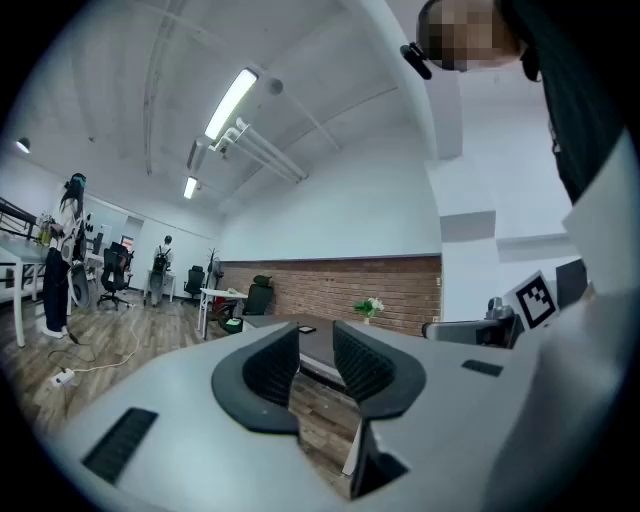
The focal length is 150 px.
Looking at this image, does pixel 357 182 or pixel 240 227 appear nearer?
pixel 357 182

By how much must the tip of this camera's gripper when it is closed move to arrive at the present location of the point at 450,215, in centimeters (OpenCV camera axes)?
(88.3, -29.5, 70.2)

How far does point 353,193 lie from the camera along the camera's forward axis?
1.656 metres

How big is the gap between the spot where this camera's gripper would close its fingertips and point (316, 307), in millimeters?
1736

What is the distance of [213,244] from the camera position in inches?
174.78

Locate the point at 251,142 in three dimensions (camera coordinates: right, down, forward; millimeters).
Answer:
(-904, -1472, 1680)

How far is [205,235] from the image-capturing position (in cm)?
426.5

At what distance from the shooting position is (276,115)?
171.4 centimetres

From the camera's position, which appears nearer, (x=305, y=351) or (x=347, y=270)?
(x=305, y=351)

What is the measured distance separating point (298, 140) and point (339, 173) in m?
0.889

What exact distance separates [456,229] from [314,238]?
144.5 cm

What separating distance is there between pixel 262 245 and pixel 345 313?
6.218 feet

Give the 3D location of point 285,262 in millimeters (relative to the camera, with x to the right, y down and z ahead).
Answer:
(-514, 177, 2315)

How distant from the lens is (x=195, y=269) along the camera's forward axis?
12.903ft

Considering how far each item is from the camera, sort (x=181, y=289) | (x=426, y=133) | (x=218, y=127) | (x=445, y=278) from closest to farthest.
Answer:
1. (x=445, y=278)
2. (x=426, y=133)
3. (x=218, y=127)
4. (x=181, y=289)

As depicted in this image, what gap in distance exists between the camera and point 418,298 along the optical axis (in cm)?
110.5

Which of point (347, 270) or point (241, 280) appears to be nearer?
point (347, 270)

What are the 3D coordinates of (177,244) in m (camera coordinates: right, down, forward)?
(-4.269, -0.202, 3.583)

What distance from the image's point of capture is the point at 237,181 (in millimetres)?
3113

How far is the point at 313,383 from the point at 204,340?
178.0 centimetres

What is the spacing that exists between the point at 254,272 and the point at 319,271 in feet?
5.324

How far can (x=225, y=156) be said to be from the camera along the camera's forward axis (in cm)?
194.7

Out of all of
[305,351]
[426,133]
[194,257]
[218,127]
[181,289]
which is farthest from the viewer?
[194,257]

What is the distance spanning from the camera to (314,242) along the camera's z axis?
72.59 inches

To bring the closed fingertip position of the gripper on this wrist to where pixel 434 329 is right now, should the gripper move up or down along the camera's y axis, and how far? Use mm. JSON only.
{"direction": "down", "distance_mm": 48}

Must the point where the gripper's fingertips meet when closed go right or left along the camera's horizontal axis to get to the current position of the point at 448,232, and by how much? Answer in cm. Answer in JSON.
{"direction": "right", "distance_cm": 92.4}

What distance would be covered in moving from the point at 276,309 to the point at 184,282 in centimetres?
366.4
